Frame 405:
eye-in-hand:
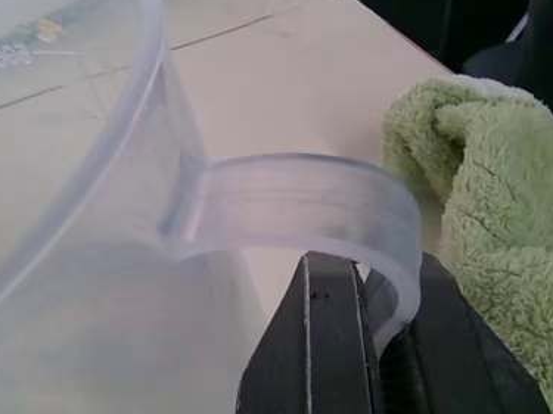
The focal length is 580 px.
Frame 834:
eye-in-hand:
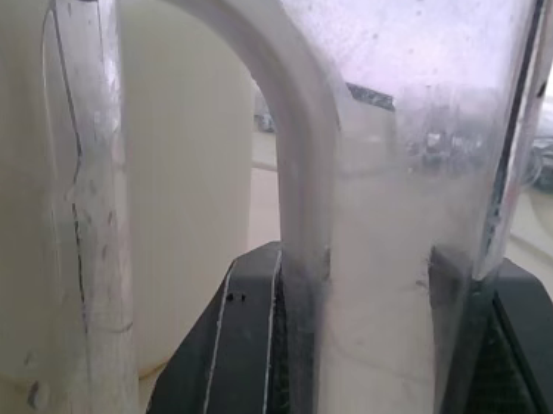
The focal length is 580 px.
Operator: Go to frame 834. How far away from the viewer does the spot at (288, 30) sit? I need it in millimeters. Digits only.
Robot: 65
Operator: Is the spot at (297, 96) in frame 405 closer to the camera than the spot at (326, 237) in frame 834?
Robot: no
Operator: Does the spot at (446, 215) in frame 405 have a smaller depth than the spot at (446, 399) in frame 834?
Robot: no
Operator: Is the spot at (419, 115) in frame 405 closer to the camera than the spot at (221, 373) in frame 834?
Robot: no
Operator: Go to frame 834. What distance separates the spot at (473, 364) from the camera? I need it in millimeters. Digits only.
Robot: 70
